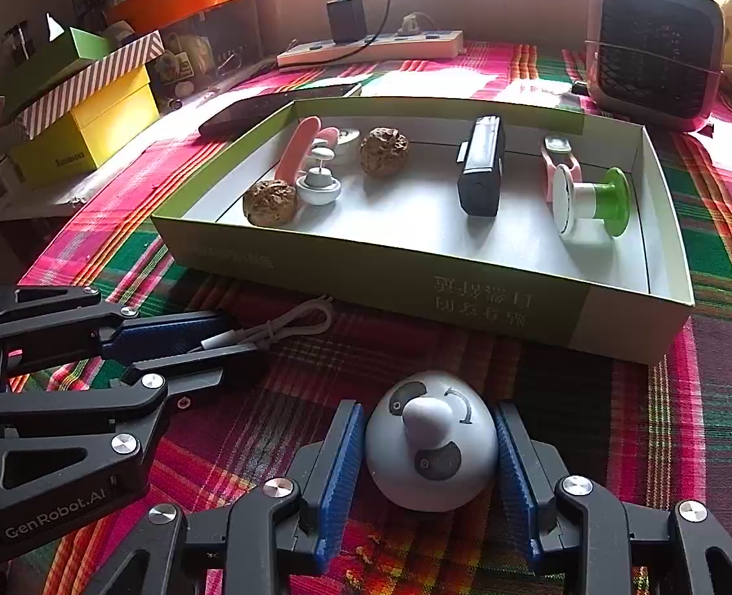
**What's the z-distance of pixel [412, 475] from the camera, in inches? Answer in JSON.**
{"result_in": 3.9}

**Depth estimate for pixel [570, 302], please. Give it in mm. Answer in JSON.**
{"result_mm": 115}

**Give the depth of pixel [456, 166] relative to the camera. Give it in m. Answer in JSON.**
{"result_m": 0.226}

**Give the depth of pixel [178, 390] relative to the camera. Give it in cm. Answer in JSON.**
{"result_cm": 11.6}

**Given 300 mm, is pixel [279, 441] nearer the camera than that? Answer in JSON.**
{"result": true}

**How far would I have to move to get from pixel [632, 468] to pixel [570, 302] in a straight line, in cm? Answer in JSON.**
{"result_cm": 6.0}

